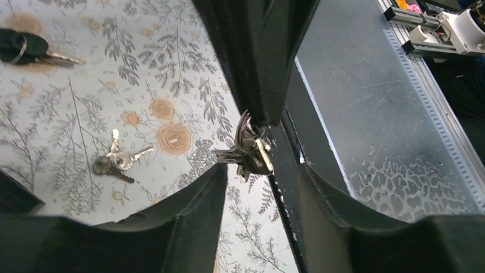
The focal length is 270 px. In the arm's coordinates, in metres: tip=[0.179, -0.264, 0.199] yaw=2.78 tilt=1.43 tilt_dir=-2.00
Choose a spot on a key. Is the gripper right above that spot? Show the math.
Key: pixel (104, 168)
Going straight down, the gripper lands at: (194, 230)
Offset right in the picture ≈ -0.102 m
Offset up in the picture ≈ 0.051 m
Picture right, in the arm's axes = (cos(yaw), sin(yaw)) = (cos(2.78), sin(2.78)) = (-0.935, 0.354)
Picture up, in the arm's axes = (-sin(yaw), cos(yaw)) = (-0.354, -0.935)
Move = offset right × picture right + offset up × picture up = -0.102 × (-0.935, 0.354) + 0.051 × (-0.354, -0.935) = (0.077, -0.084) m
Target = tip + move = (0.179, -0.264) + (0.077, -0.084) = (0.256, -0.348) m
Length of the move = √(0.077² + (-0.084)²) = 0.114 m
Lined up (within 0.02 m)? 0.114 ≥ 0.02, so no
